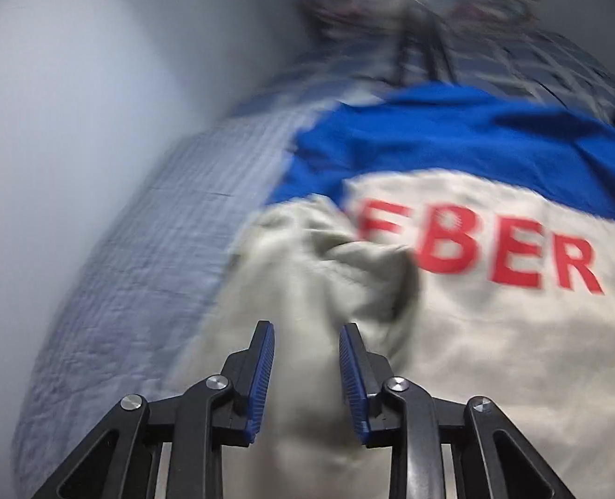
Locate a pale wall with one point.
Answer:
(45, 117)

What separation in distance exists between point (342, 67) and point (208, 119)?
1.054ft

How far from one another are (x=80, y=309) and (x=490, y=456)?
1.347 ft

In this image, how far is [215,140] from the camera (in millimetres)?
441

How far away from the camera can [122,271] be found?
0.29 m

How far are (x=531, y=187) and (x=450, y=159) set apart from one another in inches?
2.89

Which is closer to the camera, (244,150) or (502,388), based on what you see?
(502,388)

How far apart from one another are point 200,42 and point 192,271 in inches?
21.20

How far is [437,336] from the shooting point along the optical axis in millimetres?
140

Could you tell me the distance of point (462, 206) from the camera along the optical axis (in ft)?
0.58

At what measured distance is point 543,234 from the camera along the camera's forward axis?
14.6 centimetres

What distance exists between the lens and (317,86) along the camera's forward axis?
0.50 m

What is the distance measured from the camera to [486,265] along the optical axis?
0.15 metres

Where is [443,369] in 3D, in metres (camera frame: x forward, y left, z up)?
(0.128, -0.071, -0.062)

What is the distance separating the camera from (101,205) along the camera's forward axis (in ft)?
1.25

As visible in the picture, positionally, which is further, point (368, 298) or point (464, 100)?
point (464, 100)

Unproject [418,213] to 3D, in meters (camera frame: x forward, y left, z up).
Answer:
(0.188, -0.077, 0.025)

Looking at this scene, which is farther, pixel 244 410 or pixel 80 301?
pixel 80 301
